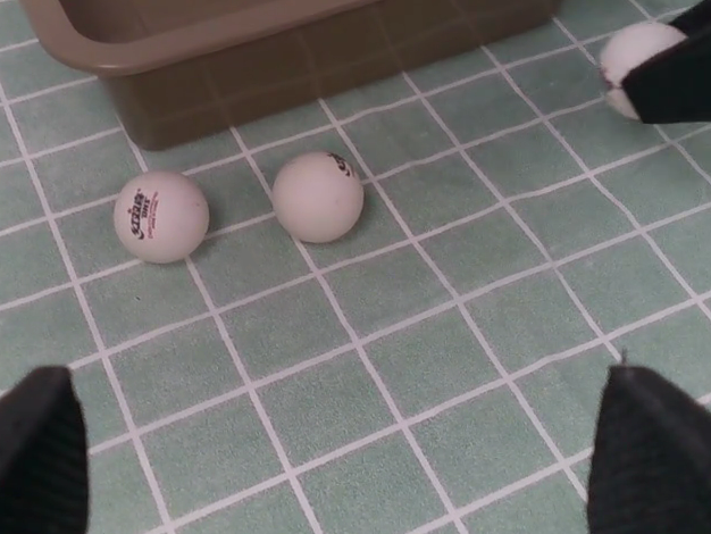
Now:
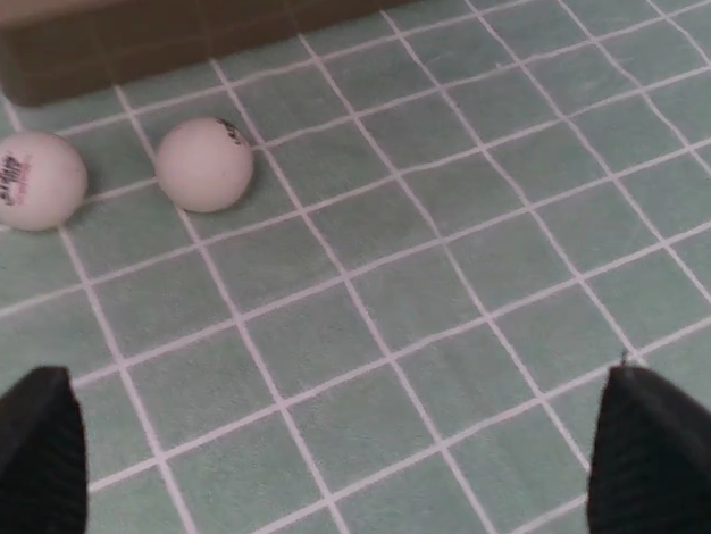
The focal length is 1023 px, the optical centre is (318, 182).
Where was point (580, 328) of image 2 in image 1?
[701, 349]
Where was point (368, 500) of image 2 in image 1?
[493, 516]
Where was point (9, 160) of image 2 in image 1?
[139, 197]
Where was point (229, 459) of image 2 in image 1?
[355, 476]
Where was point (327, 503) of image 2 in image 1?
[453, 519]
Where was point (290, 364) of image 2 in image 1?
[409, 385]
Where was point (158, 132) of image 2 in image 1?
[273, 168]
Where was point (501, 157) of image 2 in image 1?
[608, 182]
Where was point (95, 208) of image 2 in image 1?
[219, 241]
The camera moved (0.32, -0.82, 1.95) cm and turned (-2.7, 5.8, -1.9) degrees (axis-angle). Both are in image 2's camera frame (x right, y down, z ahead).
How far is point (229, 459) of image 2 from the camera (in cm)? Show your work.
In image 1: (355, 476)
Lens distortion: small
Without the rotation = (355, 476) rotated by (2.7, -5.8, 1.9) degrees = (243, 424)
Parallax in y = 424 - 459 = -35 px
Pixels from centre = 424 - 182 = 242 px
Depth = (focal length × move down - pixels from centre × move ahead) / parallax = (1023 × (-0.82) - 242 × 1.95) / (-35) = (-838.86 - 471.9) / (-35) = -1310.76 / (-35) = 37.5 cm
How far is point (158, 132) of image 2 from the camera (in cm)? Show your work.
In image 1: (273, 168)
Lens distortion: small
Without the rotation = (273, 168) rotated by (2.7, -5.8, 1.9) degrees = (170, 116)
Parallax in y = 116 - 132 = -16 px
Pixels from centre = 116 - 182 = -66 px
Depth = (focal length × move down - pixels from centre × move ahead) / parallax = (1023 × (-0.82) - (-66) × 1.95) / (-16) = (-838.86 - (-128.7)) / (-16) = -710.16 / (-16) = 44.4 cm
